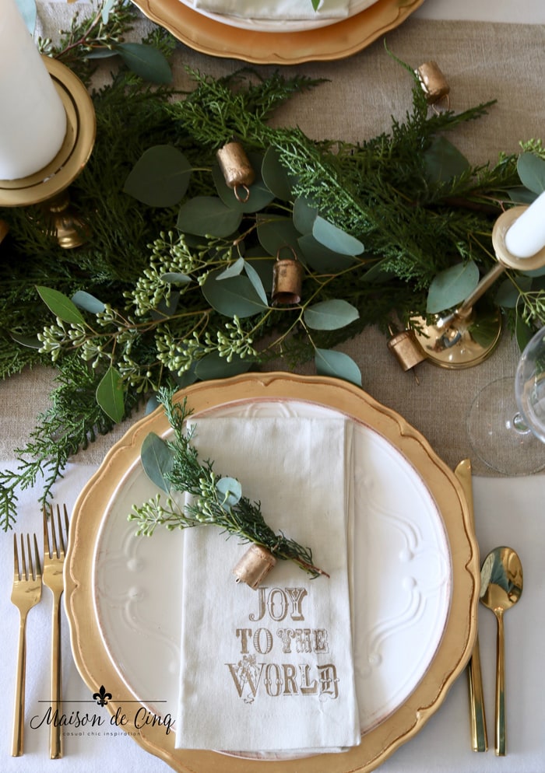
the gold fork @ [55, 589] distance from the gold spoon @ [499, 602]: 14 in
distance from camera to the gold knife @ [475, 655]: 29 in
the gold fork @ [55, 589] camera depth: 29 in
the gold spoon @ [499, 602] z-depth: 29 in
lens-to-point at [293, 149] distance: 29 in
